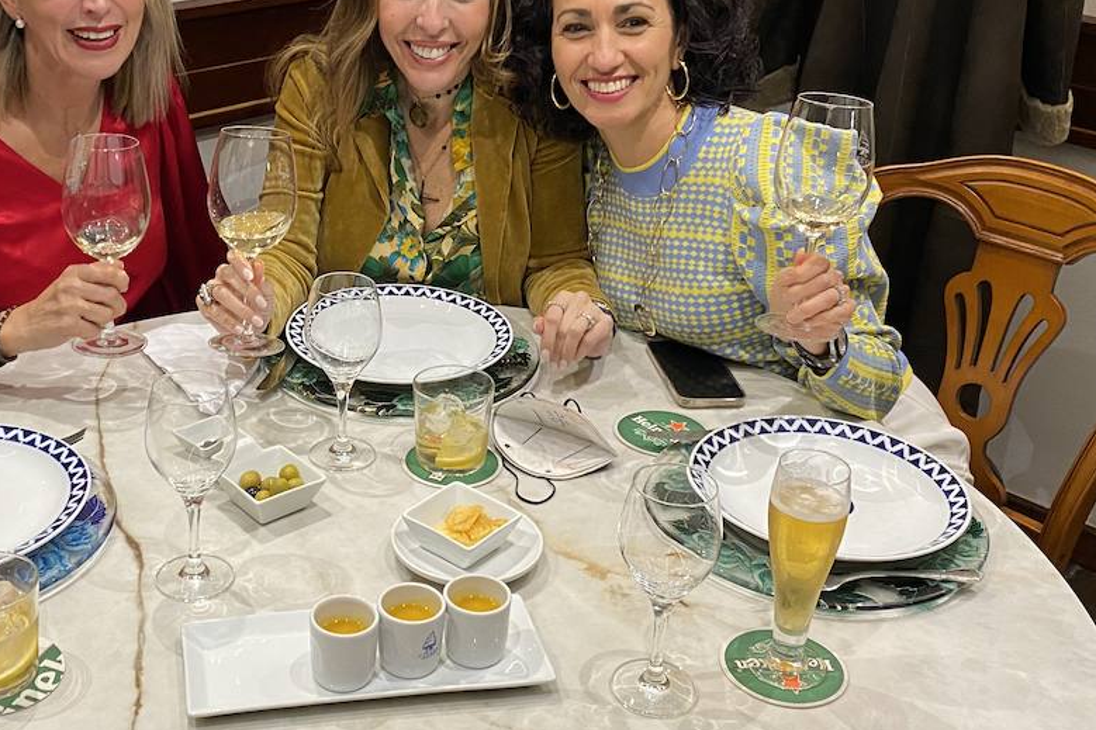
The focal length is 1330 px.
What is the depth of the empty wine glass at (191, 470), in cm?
129.9
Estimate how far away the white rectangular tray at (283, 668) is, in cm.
118.4
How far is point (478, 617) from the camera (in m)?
1.182
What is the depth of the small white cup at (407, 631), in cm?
117.0
